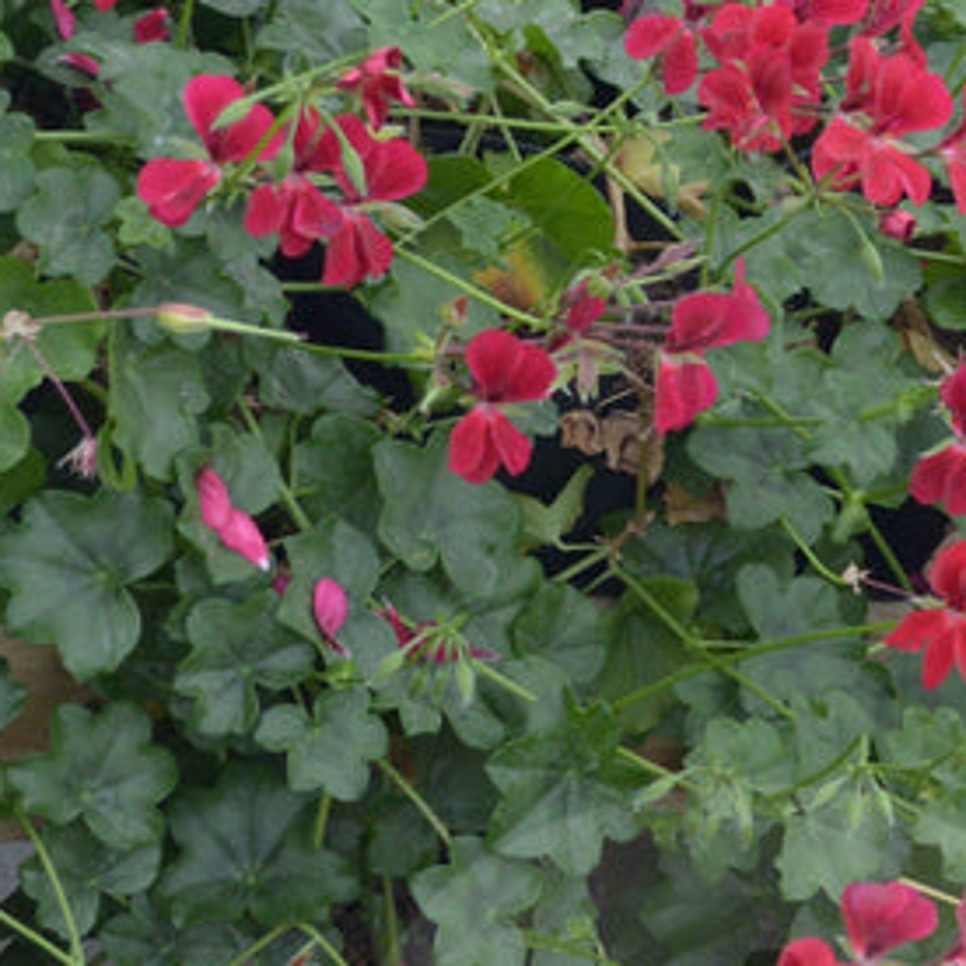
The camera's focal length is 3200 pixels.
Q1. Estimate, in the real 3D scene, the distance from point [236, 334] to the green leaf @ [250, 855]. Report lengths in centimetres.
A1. 19.9 centimeters

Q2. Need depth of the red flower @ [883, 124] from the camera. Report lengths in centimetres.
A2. 107.8 centimeters

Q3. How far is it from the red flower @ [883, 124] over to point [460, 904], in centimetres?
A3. 30.8 centimeters

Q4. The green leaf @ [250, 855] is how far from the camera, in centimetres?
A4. 119.7 centimeters

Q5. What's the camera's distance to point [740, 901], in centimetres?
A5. 124.7 centimeters

